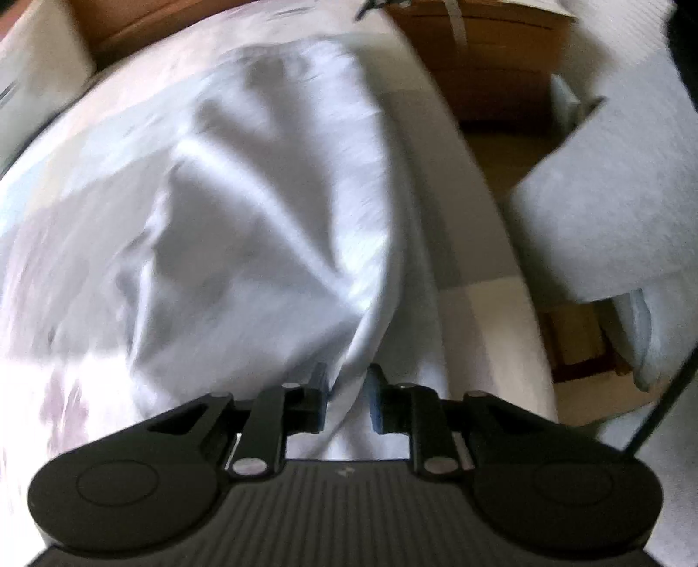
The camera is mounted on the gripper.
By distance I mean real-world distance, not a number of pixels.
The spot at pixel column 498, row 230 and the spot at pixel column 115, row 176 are 41.4 cm apart.
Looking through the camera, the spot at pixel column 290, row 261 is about 21.7 cm away.
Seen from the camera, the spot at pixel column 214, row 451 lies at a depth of 6.9 cm.
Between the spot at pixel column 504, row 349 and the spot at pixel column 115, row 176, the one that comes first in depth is the spot at pixel column 504, row 349.
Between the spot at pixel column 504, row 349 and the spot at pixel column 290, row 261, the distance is 15.5 cm.
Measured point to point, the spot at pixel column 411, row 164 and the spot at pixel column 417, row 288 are 11.6 cm apart.
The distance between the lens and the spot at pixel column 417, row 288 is 20.9 cm.
